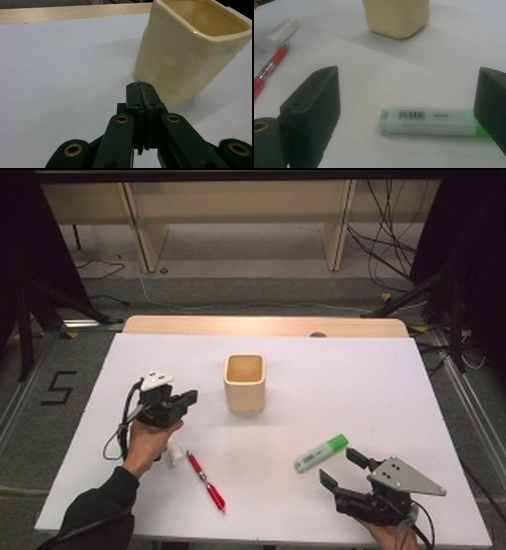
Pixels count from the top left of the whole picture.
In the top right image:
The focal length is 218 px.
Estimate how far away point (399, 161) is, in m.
0.176
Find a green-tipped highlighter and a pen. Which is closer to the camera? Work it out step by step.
Green-tipped highlighter: at (431, 121), depth: about 18.5 cm
Pen: at (258, 83), depth: about 26.1 cm
Comparison: 18.5 < 26.1
Closer: green-tipped highlighter
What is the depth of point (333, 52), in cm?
31.8
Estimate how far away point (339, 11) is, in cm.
44.0
